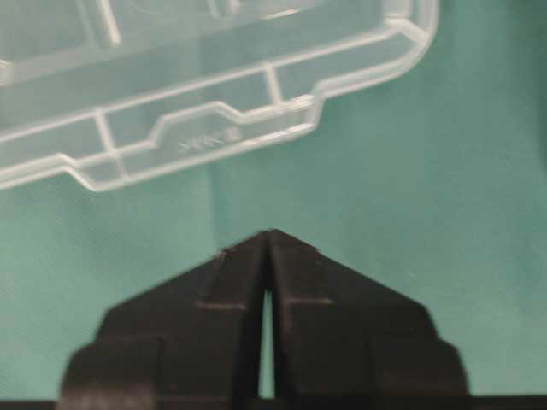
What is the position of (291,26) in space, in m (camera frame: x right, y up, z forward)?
(0.008, 0.072, 0.214)

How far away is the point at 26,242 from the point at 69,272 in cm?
2.0

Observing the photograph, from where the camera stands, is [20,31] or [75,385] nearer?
[75,385]

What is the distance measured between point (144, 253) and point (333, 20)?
0.12 meters

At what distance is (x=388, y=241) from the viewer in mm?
238

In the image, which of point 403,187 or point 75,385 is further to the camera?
point 403,187

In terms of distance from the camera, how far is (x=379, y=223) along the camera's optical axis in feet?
0.77

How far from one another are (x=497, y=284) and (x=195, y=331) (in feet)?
0.67

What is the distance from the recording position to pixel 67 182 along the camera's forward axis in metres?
0.21

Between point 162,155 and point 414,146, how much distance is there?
10.3 centimetres

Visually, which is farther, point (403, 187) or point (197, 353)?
point (403, 187)

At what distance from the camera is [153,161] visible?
21.2cm

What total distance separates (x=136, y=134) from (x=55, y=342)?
91 millimetres

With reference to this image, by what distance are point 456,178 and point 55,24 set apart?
171mm

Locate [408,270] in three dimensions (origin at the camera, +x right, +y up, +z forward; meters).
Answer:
(0.060, -0.025, 0.241)

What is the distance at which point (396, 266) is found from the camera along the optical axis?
0.788ft

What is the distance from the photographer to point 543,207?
0.804ft

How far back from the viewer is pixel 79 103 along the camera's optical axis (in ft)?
0.68

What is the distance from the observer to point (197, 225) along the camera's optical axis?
0.23 metres

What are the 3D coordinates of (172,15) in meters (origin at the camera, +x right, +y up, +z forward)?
(-0.037, 0.074, 0.208)

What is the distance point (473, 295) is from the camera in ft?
0.81
